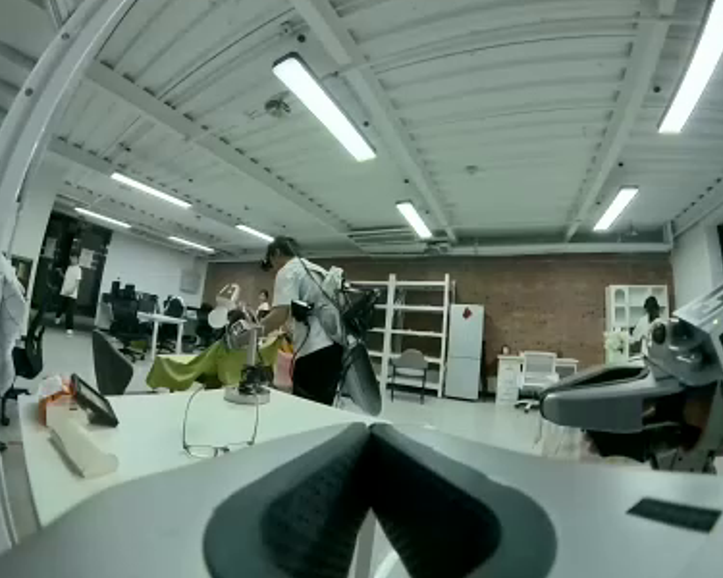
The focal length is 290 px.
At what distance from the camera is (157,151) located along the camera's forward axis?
3.027 m

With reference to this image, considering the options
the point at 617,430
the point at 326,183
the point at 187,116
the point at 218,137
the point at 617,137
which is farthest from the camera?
the point at 326,183

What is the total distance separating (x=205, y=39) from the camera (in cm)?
155.6

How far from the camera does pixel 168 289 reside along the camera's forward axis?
500.9 centimetres

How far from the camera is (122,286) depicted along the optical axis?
4.322 m

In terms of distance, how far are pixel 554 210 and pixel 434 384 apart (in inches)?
127.93

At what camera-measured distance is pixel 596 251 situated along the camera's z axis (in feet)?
13.348

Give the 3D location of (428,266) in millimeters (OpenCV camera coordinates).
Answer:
(1281, -419, 5415)

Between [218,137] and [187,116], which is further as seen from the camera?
[218,137]

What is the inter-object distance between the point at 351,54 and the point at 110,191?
15.704ft

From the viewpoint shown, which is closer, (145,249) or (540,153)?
(540,153)

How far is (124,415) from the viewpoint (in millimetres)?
538

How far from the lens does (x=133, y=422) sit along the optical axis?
0.521 meters

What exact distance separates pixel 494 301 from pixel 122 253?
22.057 ft

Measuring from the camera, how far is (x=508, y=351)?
458.9cm

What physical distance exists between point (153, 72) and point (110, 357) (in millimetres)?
2332

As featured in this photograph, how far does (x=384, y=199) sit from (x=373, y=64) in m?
2.505

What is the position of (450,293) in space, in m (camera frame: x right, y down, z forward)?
(1.511, 0.089, 4.831)

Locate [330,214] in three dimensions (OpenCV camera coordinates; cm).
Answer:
(-52.9, -126.5, 482.8)

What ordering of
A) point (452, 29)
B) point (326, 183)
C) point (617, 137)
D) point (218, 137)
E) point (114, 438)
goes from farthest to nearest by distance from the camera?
point (326, 183) > point (218, 137) > point (617, 137) > point (452, 29) > point (114, 438)

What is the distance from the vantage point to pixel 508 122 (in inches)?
86.83

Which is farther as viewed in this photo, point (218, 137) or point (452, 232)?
point (452, 232)

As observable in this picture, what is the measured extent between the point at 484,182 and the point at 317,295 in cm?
281.4
